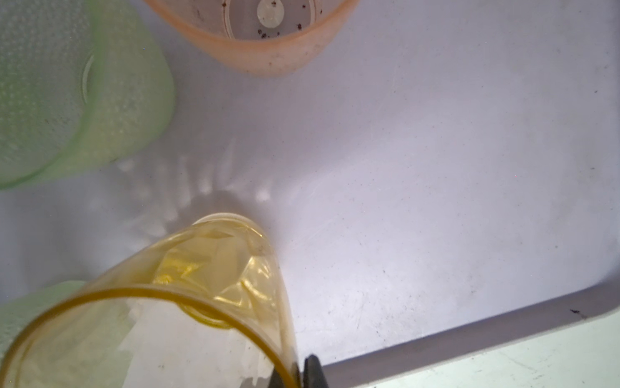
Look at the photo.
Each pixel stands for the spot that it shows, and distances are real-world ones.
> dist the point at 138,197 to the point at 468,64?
roughly 7.4 inches
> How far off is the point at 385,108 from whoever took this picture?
roughly 6.0 inches
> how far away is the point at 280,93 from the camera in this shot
roughly 5.8 inches
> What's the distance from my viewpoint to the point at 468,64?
roughly 5.9 inches
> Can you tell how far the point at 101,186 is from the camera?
roughly 5.9 inches
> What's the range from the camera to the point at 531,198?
roughly 6.4 inches
